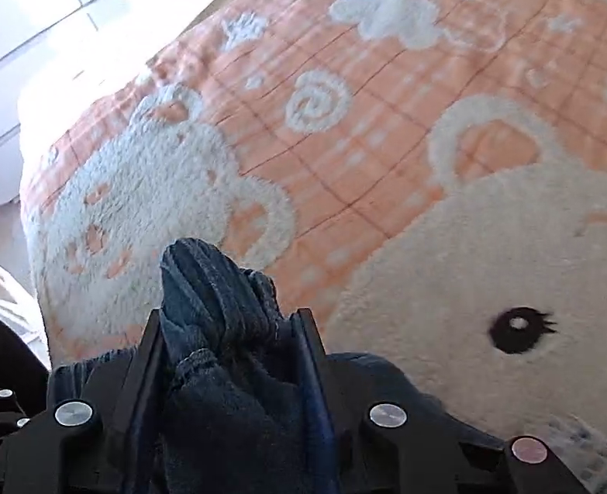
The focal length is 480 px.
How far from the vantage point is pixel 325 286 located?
0.890ft

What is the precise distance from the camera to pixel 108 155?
406mm

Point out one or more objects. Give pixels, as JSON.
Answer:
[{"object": "white lace hem", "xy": [606, 484]}, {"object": "pants", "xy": [220, 305]}]

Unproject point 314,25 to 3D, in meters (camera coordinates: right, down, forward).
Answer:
(0.017, -0.223, 0.449)

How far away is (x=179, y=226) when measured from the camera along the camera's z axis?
32.2 cm

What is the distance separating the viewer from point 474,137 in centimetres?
30.7

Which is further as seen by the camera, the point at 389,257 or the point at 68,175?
the point at 68,175

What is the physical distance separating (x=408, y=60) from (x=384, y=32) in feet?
0.176

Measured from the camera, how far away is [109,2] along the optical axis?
3.627 feet

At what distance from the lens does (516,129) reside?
11.85 inches

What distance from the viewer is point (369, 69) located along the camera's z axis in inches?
14.97

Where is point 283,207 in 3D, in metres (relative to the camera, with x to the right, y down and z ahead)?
(-0.013, -0.026, 0.315)

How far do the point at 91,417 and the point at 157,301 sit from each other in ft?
0.733

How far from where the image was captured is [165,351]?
10.6cm

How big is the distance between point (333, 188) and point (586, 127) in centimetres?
18.8

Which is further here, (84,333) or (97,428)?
(84,333)

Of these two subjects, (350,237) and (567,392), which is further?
(350,237)

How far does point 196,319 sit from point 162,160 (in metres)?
0.298
